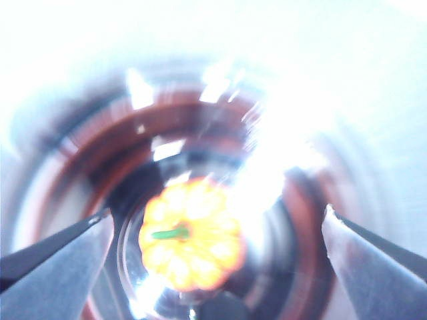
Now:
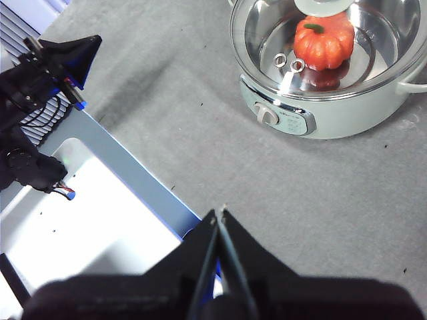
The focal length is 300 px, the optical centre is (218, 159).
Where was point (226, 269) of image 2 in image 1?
on the gripper
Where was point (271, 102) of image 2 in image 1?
out of view
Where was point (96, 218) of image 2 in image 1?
out of view
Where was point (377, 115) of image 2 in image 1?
out of view
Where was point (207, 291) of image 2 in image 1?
on the gripper
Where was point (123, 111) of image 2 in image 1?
out of view
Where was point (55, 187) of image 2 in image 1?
out of view
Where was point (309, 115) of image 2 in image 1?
out of view
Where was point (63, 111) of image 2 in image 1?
out of view
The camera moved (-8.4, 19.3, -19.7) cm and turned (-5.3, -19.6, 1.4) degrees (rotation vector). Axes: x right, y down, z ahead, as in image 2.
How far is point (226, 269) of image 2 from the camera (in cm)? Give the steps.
Same point in image 1: it moves with the camera, so can't triangulate
Depth by eye ~ 10.4 cm
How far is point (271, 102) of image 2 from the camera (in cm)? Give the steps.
Same point in image 1: out of view, so can't triangulate
Depth by eye ~ 37.5 cm
